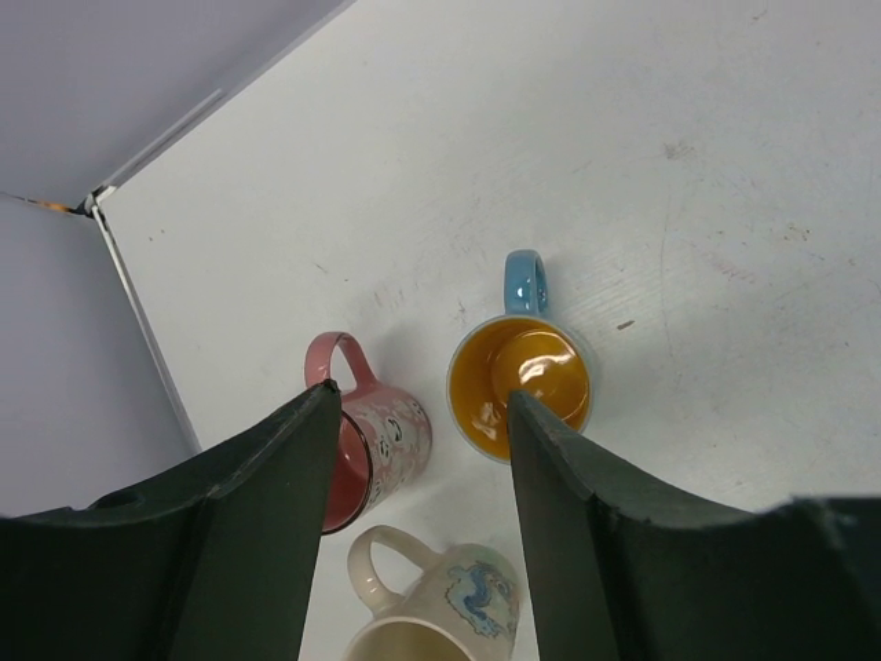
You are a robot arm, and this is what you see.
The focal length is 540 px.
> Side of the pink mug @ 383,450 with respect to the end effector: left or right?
left
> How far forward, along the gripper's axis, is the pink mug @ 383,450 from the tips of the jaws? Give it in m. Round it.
around 0.08 m
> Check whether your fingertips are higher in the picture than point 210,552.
yes
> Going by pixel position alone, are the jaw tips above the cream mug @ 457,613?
yes
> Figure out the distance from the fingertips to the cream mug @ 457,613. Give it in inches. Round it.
around 9 in
